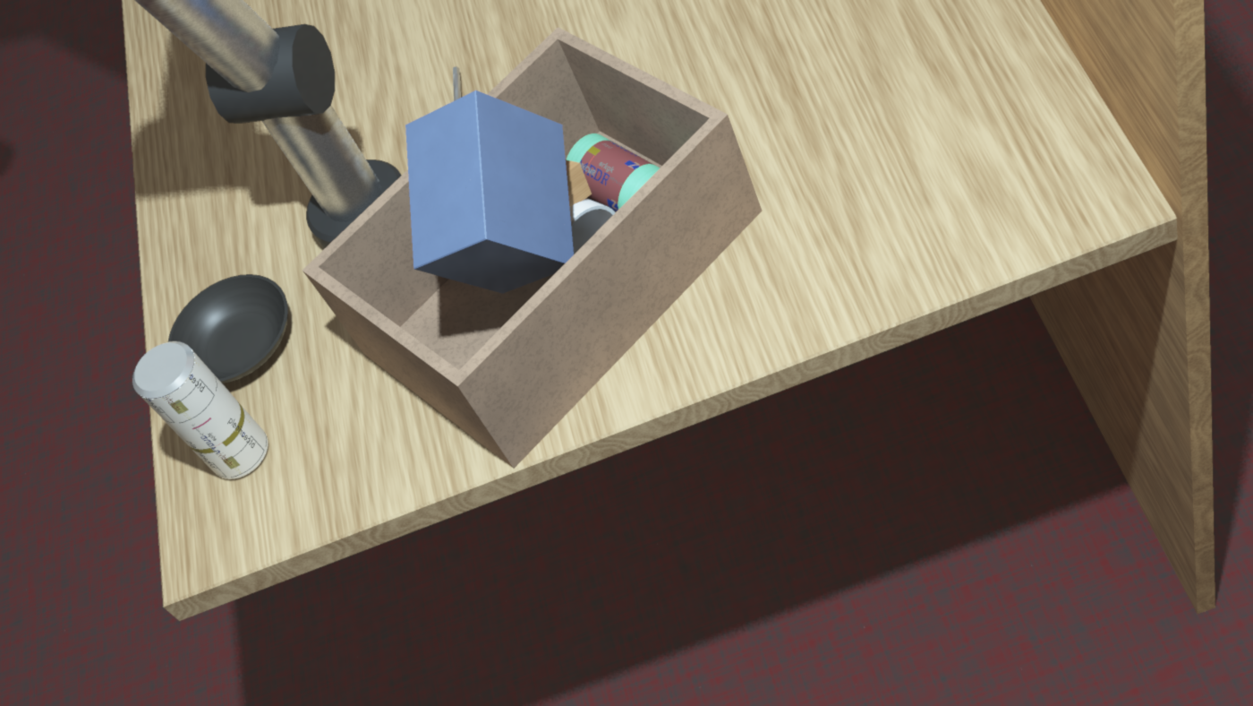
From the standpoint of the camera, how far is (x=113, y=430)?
238.7 cm

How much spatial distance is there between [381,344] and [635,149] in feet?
0.98

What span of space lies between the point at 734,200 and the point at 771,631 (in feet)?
2.38

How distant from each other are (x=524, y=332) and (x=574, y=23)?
456mm

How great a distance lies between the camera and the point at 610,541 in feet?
6.67

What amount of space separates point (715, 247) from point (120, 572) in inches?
48.50

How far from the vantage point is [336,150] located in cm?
139.4

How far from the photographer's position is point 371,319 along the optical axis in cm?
126.1

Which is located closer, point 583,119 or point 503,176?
point 503,176

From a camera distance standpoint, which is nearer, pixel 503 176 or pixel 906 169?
pixel 503 176

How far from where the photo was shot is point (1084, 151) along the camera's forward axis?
1.30m

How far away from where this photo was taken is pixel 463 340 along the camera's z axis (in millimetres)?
1379

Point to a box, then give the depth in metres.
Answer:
(488, 193), 1.214 metres

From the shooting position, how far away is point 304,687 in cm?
204.3

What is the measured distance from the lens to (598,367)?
1.31 m

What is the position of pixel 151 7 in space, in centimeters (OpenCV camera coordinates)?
(-34.5, -25.1, 119.3)

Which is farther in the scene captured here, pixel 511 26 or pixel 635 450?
pixel 635 450

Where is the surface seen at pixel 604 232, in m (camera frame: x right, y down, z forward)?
(-0.017, -0.091, 1.241)
